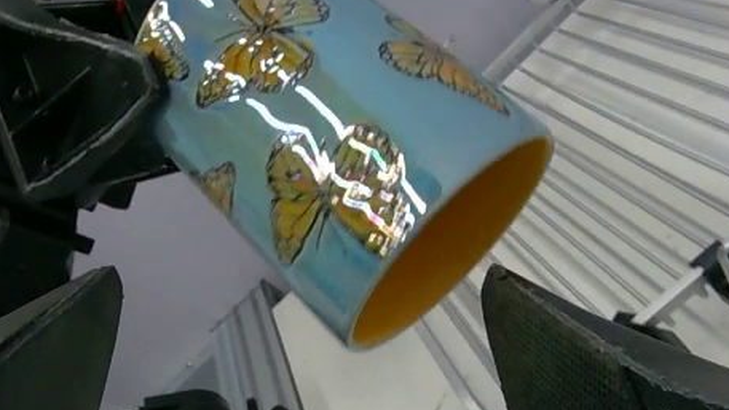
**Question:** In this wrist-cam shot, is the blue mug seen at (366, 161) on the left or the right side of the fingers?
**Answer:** right

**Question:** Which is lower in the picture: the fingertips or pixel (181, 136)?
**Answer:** the fingertips

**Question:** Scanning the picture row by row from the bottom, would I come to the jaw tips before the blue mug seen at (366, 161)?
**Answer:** yes

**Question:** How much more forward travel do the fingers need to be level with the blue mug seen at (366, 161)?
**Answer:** ~23 millimetres

